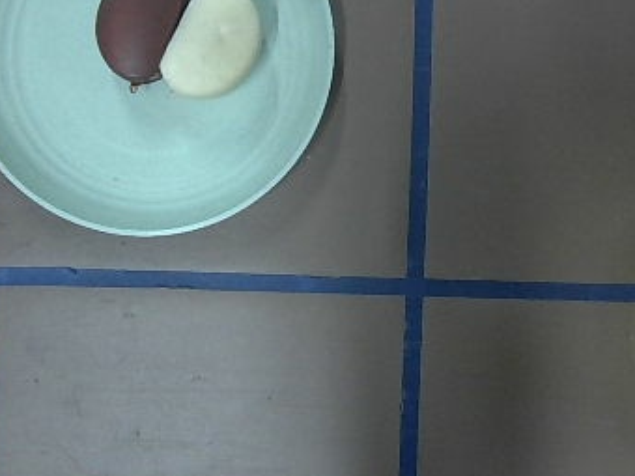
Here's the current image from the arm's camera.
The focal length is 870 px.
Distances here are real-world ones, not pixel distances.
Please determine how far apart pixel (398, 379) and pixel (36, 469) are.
20.6 centimeters
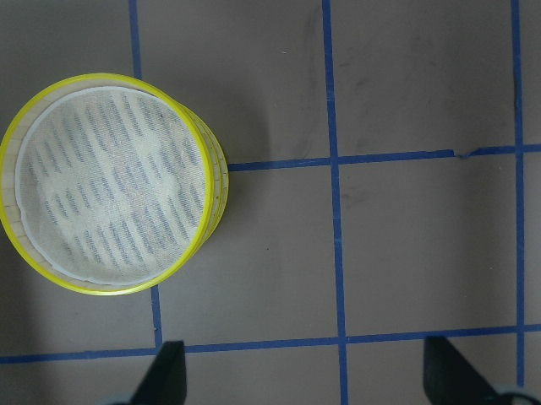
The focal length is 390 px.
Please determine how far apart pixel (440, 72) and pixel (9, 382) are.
69.8 centimeters
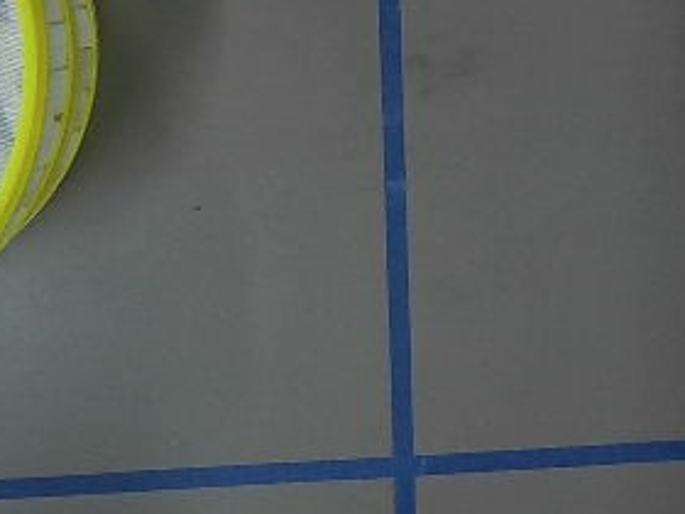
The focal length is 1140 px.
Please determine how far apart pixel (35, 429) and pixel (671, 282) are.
30.4 centimeters
